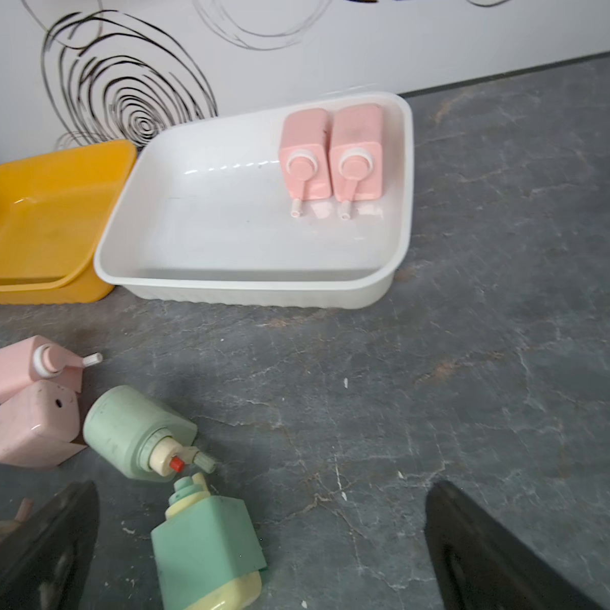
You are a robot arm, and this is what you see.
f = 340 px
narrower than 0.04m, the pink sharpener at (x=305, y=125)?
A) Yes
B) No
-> B
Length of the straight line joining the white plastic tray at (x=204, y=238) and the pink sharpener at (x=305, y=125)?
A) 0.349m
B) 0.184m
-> B
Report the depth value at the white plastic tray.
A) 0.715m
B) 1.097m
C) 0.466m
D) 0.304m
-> C
